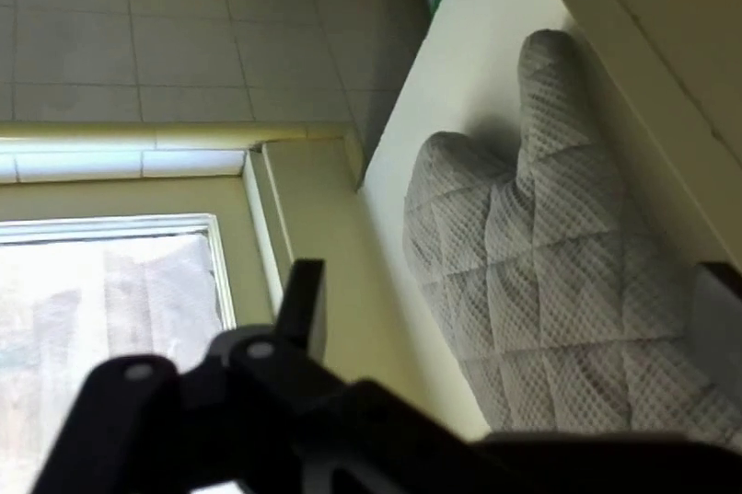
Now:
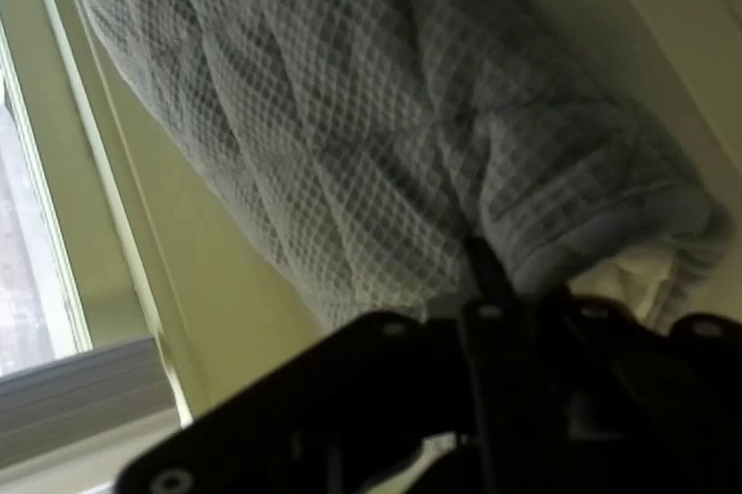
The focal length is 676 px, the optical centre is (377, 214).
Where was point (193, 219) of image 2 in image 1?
hidden
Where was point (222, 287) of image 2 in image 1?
hidden
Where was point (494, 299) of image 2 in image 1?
on the gripper
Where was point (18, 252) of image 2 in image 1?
hidden
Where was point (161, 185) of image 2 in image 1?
hidden
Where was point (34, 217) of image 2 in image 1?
hidden
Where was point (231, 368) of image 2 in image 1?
out of view
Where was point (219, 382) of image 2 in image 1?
out of view
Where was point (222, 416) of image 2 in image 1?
on the gripper
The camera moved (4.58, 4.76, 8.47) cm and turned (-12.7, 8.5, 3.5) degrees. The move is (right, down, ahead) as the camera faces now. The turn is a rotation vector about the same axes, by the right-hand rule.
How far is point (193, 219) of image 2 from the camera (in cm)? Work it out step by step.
Match in image 1: hidden, so can't triangulate
Depth ~ 46.9 cm
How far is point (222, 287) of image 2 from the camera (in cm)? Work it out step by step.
Match in image 1: hidden, so can't triangulate
Depth ~ 45.6 cm
